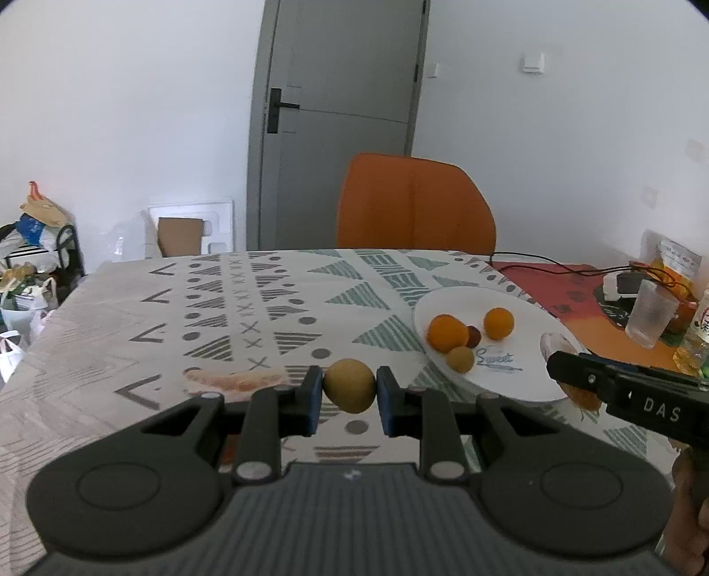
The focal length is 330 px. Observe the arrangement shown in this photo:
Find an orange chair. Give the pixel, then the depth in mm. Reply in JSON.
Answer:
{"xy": [414, 204], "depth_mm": 865}

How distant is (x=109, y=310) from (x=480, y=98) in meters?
1.457

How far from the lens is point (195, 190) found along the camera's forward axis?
4.837 feet

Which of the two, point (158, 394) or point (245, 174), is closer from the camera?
point (158, 394)

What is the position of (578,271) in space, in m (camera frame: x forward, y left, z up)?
(0.670, -0.558, 0.059)

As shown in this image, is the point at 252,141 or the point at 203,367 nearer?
the point at 203,367

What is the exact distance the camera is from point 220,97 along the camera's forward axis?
129.2 centimetres

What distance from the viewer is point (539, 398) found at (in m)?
0.272

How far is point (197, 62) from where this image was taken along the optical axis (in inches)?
45.59

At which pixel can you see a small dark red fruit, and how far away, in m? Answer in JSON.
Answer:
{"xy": [474, 336], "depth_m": 0.343}

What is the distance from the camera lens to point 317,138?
1.543 metres

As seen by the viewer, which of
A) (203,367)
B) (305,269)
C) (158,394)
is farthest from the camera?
(305,269)

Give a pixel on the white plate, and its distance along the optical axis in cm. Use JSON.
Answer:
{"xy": [523, 377], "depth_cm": 31.0}

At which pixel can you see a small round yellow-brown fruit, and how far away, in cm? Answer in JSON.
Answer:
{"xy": [349, 384], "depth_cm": 13.3}

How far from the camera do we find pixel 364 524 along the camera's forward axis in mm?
45

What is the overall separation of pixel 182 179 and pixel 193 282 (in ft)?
4.338

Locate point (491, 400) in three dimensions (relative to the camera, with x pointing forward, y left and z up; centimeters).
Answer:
(9.3, -4.4, -3.3)

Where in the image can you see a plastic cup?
(649,317)

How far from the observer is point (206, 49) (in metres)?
1.139

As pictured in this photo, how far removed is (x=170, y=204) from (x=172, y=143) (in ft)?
1.038

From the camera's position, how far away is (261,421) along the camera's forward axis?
8.0 cm

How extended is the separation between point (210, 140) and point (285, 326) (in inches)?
57.07
